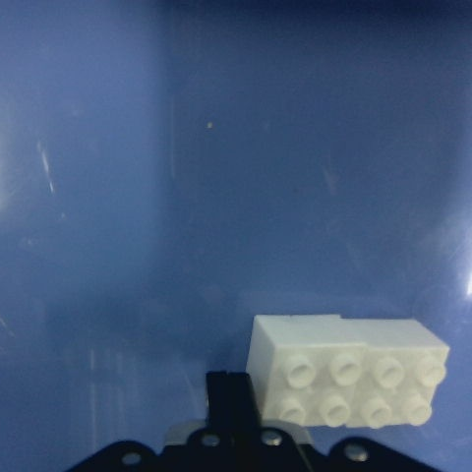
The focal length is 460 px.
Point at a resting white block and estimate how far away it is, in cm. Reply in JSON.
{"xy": [321, 369], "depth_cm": 14.4}
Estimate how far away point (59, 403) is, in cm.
15.5
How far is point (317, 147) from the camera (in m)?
0.142
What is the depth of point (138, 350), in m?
0.154
